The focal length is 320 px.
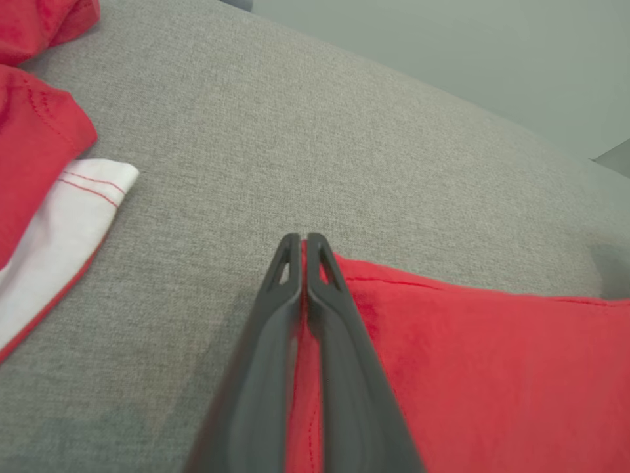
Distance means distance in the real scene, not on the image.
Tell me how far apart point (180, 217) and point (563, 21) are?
697 mm

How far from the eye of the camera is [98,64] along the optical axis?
0.147 metres

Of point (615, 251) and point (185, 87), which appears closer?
point (185, 87)

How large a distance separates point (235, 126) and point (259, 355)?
0.448 ft

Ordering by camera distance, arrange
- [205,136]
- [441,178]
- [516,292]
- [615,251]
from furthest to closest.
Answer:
[615,251]
[441,178]
[516,292]
[205,136]

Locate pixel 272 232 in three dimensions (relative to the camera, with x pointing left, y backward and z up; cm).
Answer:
(2.0, -14.9, 0.2)

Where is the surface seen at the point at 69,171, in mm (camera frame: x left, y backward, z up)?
(93, -113, 24)

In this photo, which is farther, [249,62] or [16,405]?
[249,62]

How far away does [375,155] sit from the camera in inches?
8.18

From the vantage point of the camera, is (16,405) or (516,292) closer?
(16,405)

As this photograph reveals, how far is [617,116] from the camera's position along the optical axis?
0.672 meters

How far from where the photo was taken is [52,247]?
103 mm

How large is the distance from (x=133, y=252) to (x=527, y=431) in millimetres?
195

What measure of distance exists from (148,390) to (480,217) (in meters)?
0.216

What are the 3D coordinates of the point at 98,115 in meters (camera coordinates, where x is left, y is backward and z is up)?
(0.098, -0.136, 0.055)

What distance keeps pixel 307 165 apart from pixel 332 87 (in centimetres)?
8.6

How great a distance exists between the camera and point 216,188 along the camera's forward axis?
0.482 feet

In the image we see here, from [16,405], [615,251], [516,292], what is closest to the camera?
[16,405]

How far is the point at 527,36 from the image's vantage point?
548 mm

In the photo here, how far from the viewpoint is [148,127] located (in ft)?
0.475

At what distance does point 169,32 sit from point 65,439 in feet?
0.672

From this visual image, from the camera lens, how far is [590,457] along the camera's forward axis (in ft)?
0.537

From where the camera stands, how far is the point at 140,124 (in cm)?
14.4
